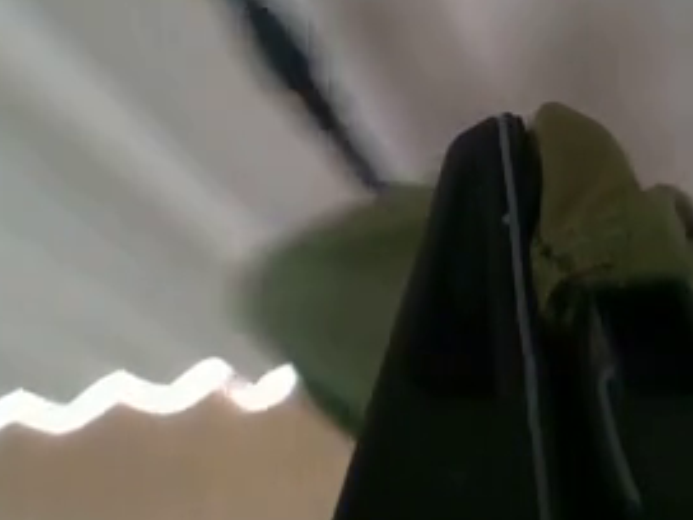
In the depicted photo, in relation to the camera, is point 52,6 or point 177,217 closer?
point 52,6

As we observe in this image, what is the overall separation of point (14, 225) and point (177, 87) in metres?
0.320

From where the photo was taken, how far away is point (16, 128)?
2.730 ft

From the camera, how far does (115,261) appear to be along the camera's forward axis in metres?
1.038

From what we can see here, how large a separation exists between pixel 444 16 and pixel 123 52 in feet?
0.893

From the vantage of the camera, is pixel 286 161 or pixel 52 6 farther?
pixel 286 161

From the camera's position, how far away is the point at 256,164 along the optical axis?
844mm

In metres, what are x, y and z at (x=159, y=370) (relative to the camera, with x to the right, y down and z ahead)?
(-0.276, 0.161, 1.335)

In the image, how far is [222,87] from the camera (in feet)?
2.485

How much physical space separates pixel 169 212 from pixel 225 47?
11.35 inches

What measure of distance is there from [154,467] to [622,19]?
39.92 inches

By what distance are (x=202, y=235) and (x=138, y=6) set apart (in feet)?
1.247

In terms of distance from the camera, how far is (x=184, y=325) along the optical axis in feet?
3.910

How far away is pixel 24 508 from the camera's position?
1.456 metres

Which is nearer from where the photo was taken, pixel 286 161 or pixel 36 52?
pixel 36 52

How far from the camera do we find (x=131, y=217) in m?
0.972

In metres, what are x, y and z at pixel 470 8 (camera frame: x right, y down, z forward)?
(0.110, -0.226, 0.724)

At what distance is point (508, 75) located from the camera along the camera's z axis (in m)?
0.796

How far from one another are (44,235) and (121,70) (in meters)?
0.332

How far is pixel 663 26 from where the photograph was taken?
709mm

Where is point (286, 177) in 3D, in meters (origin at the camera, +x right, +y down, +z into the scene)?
(-0.059, -0.088, 0.875)
